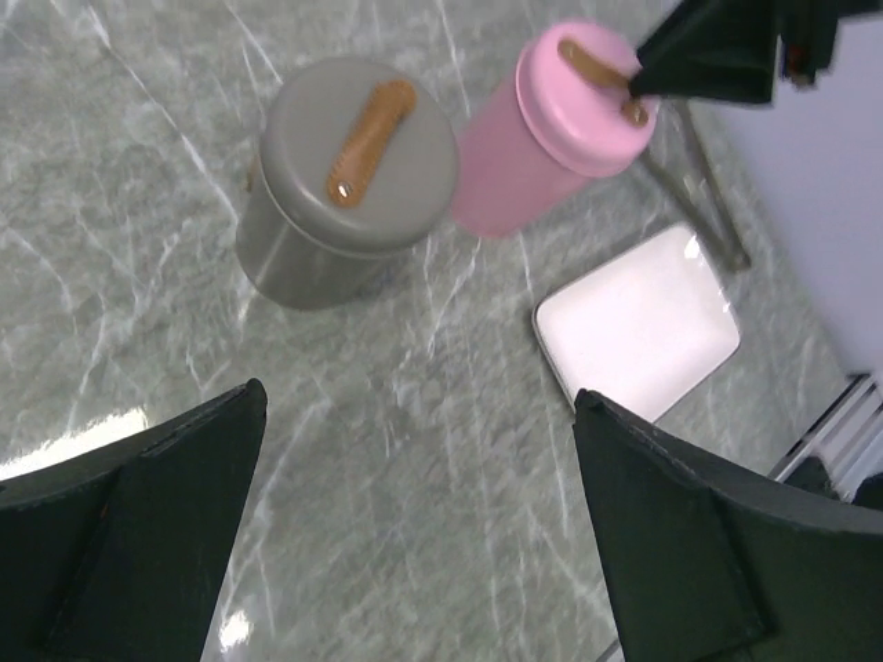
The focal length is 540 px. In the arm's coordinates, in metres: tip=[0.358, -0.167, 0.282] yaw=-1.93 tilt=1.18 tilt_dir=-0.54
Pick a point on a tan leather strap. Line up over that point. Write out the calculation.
Tan leather strap: at (596, 72)
Spot straight below the gripper: (277, 444)
Error right in the picture ≈ 0.163 m
Error up in the picture ≈ 0.246 m
Picture right, in the arm's axes = (cos(yaw), sin(yaw)) = (cos(-1.93), sin(-1.93)) = (-0.352, -0.936)
Picture up, in the arm's axes = (-sin(yaw), cos(yaw)) = (0.936, -0.352)
Move = error right × picture right + error up × picture up = 0.163 × (-0.352, -0.936) + 0.246 × (0.936, -0.352) = (0.173, -0.239) m
Goal = tip + move = (0.358, -0.167) + (0.173, -0.239) = (0.531, -0.406) m
Length of the move = √(0.173² + (-0.239)²) = 0.295 m
Lined up already (within 0.02 m)? 0.295 ≥ 0.02, so no
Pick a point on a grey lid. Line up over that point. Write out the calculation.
Grey lid: at (318, 106)
Spot straight below the gripper: (277, 444)
Error right in the picture ≈ -0.019 m (as if seen from straight overhead; perspective puts the point's pixel right of the landing spot)
Error up in the picture ≈ 0.158 m
Picture right, in the arm's axes = (cos(yaw), sin(yaw)) = (cos(-1.93), sin(-1.93)) = (-0.352, -0.936)
Picture up, in the arm's axes = (-sin(yaw), cos(yaw)) = (0.936, -0.352)
Move = error right × picture right + error up × picture up = -0.019 × (-0.352, -0.936) + 0.158 × (0.936, -0.352) = (0.155, -0.038) m
Goal = tip + move = (0.358, -0.167) + (0.155, -0.038) = (0.513, -0.205) m
Length of the move = √(0.155² + (-0.038)²) = 0.160 m
Lined up already (within 0.02 m)? 0.160 ≥ 0.02, so no
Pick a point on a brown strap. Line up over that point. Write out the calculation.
Brown strap: at (391, 104)
Spot straight below the gripper: (277, 444)
Error right in the picture ≈ 0.016 m
Error up in the picture ≈ 0.163 m
Picture right, in the arm's axes = (cos(yaw), sin(yaw)) = (cos(-1.93), sin(-1.93)) = (-0.352, -0.936)
Picture up, in the arm's axes = (-sin(yaw), cos(yaw)) = (0.936, -0.352)
Move = error right × picture right + error up × picture up = 0.016 × (-0.352, -0.936) + 0.163 × (0.936, -0.352) = (0.147, -0.072) m
Goal = tip + move = (0.358, -0.167) + (0.147, -0.072) = (0.505, -0.239) m
Length of the move = √(0.147² + (-0.072)²) = 0.164 m
Lined up already (within 0.02 m)? 0.164 ≥ 0.02, so no
